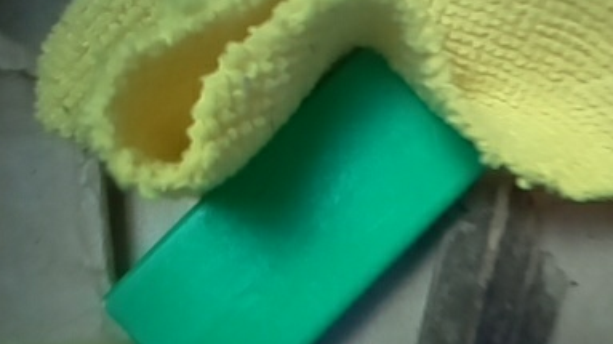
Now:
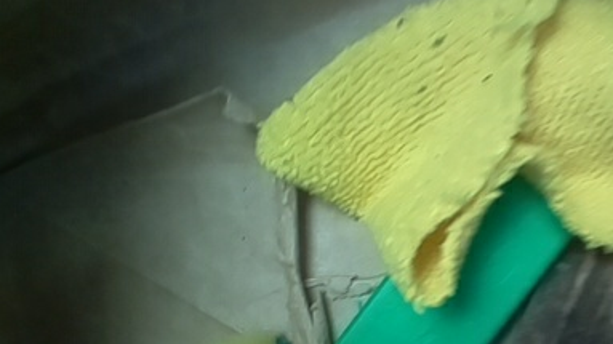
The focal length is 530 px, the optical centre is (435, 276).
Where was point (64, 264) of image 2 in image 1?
out of view
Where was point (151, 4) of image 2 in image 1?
out of view
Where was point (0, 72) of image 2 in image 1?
out of view
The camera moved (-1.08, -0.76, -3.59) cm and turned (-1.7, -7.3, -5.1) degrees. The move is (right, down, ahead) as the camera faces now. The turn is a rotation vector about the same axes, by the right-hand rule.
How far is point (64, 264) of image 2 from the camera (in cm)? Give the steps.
Same point in image 1: out of view, so can't triangulate
Depth by eye ≈ 14.3 cm
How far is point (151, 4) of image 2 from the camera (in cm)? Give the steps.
Same point in image 1: out of view, so can't triangulate
Depth by eye ≈ 12.2 cm
